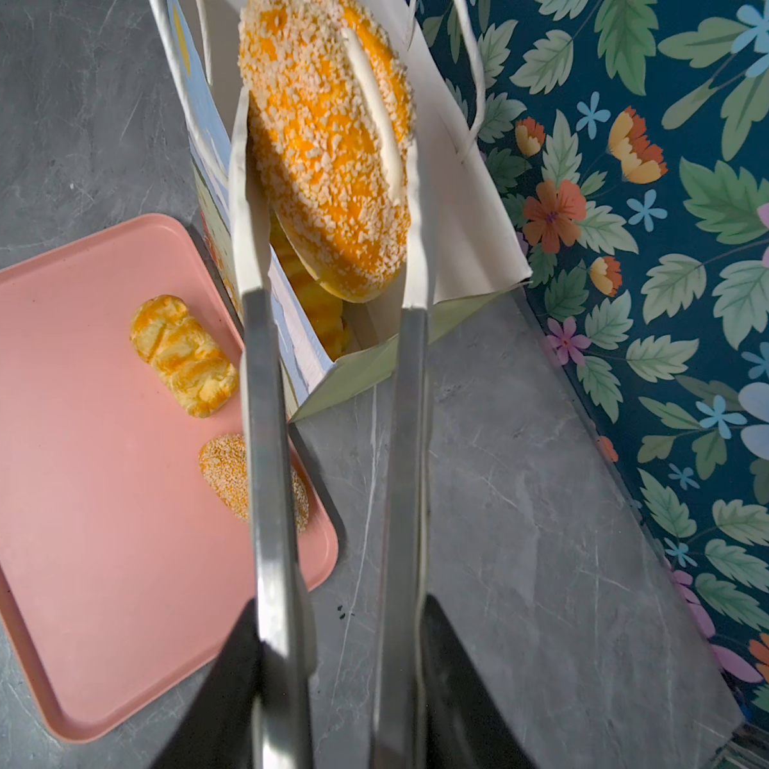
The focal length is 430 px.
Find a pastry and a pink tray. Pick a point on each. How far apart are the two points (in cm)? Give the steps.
Pastry: pixel (169, 338), depth ≈ 38.6 cm
Pink tray: pixel (113, 554), depth ≈ 38.4 cm
Offset across the image ≈ 18.7 cm
Depth offset = 38.6 − 38.4 = 0.2 cm
Total distance = √(offset across the image² + depth offset²) = √(18.7² + 0.2²) = 18.7 cm
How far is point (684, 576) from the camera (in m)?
0.50
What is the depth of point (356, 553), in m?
0.43
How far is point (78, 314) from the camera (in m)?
0.42
